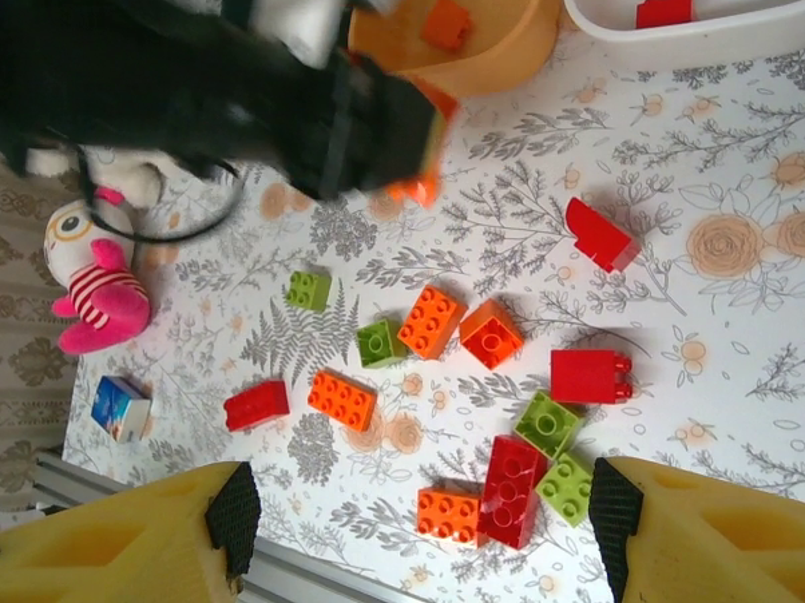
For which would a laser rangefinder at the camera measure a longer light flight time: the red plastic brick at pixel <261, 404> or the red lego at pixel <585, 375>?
The red plastic brick.
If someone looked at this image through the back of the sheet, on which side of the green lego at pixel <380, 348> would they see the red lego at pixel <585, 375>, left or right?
Left.
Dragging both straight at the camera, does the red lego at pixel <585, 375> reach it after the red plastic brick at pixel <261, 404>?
No.
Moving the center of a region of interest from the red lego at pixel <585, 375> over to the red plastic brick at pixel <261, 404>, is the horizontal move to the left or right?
Left.
